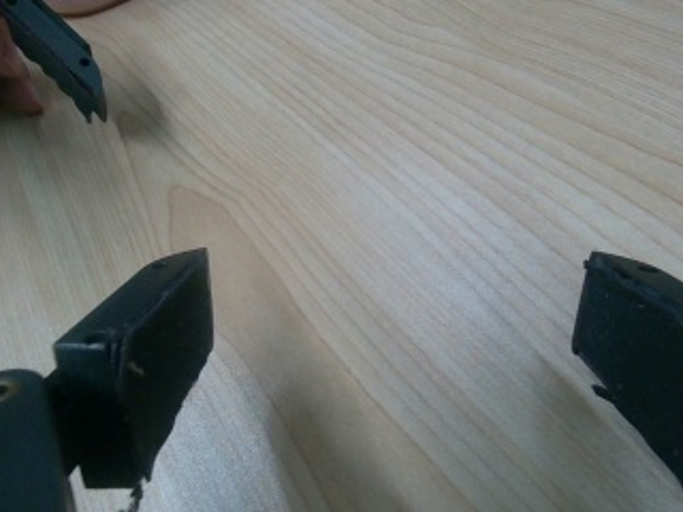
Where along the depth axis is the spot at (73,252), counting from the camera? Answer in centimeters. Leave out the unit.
15.5

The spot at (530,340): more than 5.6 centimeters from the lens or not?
Yes.

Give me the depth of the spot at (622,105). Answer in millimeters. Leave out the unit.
155

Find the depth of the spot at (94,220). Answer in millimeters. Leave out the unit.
162

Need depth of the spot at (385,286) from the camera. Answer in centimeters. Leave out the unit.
12.9

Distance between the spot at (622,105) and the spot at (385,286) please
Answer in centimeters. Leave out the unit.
10.6

